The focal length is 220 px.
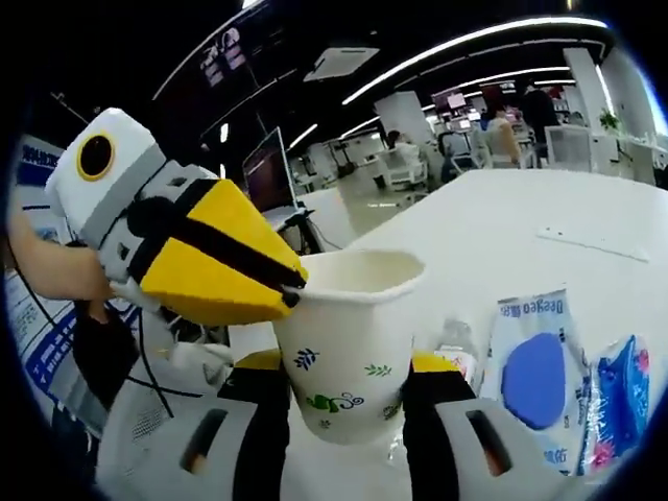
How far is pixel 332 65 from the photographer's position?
2322 mm

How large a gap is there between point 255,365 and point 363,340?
5.6 centimetres

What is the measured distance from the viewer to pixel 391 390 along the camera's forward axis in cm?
7.6

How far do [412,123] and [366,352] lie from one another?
20.199ft

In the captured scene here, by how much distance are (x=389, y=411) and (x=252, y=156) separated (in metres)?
0.794

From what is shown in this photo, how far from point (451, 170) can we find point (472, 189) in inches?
95.99

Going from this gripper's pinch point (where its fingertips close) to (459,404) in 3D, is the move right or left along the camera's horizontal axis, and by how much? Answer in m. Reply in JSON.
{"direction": "right", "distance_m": 0.028}

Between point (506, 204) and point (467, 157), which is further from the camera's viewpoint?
point (467, 157)

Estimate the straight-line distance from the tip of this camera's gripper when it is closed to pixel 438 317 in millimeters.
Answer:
195

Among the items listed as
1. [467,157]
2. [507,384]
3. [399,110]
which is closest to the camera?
[507,384]

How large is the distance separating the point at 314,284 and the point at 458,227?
0.481 m

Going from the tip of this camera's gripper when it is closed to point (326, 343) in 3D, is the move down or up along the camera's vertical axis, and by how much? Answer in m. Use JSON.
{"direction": "up", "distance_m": 0.028}

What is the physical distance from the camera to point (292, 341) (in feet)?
0.226

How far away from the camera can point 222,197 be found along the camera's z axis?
62 mm

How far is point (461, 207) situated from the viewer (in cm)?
56.9

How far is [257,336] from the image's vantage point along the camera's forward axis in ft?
1.297

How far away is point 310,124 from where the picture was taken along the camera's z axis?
4.741 metres

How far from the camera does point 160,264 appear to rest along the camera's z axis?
48mm

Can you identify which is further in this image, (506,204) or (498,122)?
(498,122)

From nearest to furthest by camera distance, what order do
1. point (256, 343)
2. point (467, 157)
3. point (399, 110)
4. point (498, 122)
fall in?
1. point (256, 343)
2. point (498, 122)
3. point (467, 157)
4. point (399, 110)

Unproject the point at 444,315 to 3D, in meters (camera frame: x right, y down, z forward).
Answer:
(0.139, 0.086, 0.277)

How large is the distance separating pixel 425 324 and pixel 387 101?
6.057 metres

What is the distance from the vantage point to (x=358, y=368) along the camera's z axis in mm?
66

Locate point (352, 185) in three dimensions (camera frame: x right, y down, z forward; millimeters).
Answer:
(184, -1606, 4946)

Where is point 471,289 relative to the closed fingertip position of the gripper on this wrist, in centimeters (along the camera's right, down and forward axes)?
(18.2, -0.2, 16.6)

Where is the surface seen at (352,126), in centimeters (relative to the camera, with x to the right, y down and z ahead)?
(20.0, -322.7, 490.6)

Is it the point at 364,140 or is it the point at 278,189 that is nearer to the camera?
the point at 278,189
